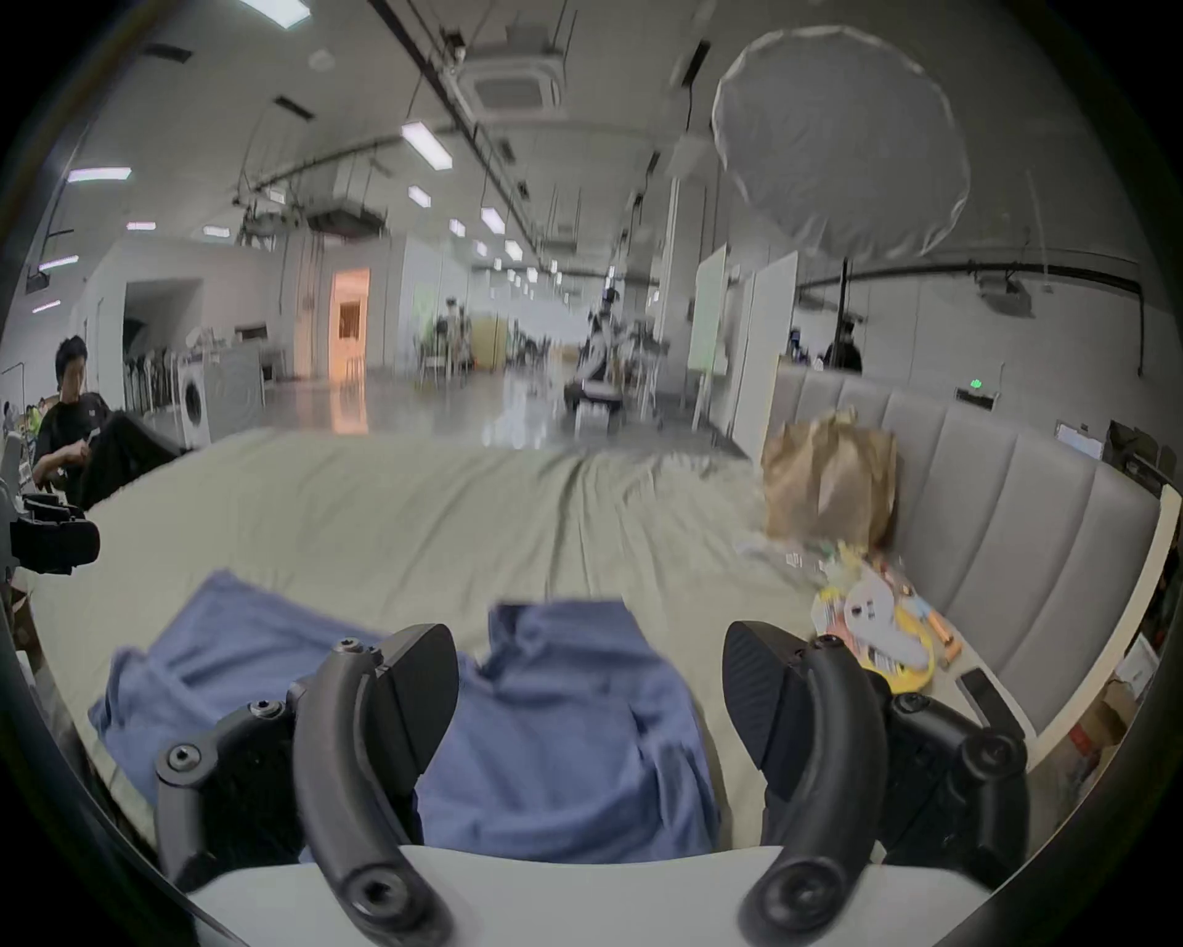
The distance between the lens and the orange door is 539.1 centimetres.
